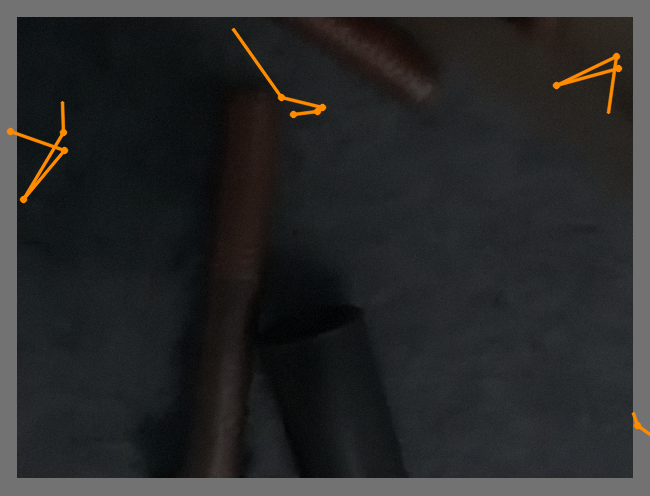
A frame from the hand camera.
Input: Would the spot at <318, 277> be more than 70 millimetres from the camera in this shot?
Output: yes
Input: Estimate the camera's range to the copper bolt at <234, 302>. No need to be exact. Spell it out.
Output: one hundred fifty millimetres
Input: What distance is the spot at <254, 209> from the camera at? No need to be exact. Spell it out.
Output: one hundred forty-eight millimetres
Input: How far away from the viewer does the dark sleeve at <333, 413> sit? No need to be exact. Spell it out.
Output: one hundred forty-nine millimetres
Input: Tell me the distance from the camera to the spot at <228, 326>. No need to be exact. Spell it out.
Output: one hundred fifty-one millimetres
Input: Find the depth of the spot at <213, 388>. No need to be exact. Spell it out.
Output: one hundred fifty-three millimetres
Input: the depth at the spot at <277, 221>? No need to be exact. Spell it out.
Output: one hundred fifty-five millimetres
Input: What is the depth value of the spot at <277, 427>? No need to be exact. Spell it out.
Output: one hundred sixty millimetres
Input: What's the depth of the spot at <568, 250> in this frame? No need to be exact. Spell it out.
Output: one hundred fifty-nine millimetres
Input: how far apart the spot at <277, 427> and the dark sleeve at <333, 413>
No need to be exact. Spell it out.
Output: fifteen millimetres
